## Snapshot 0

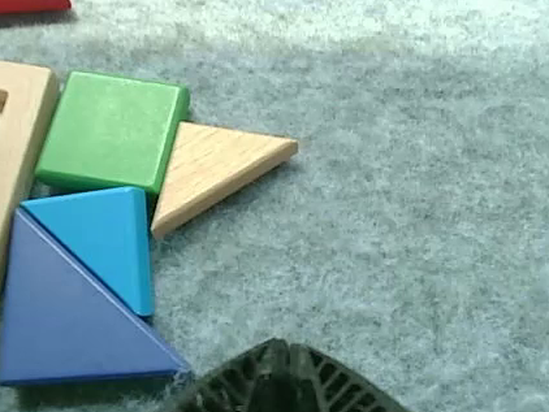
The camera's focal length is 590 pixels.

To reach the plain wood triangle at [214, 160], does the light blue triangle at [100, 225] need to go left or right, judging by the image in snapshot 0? right
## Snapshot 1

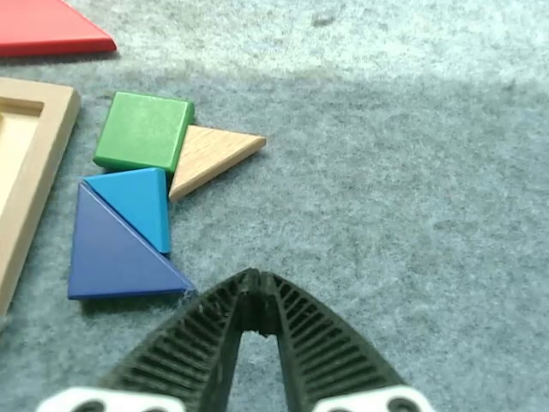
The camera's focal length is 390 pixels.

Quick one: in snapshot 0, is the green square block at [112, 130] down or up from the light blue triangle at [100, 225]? up
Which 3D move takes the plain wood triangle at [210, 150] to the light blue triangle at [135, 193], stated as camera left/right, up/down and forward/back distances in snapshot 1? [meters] 0.028 left / 0.019 down / 0.010 back
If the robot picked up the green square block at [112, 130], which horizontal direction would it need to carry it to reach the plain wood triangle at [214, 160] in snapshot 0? right
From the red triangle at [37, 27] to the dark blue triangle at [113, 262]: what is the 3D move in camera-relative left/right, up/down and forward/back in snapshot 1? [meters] 0.050 right / 0.104 down / 0.031 back
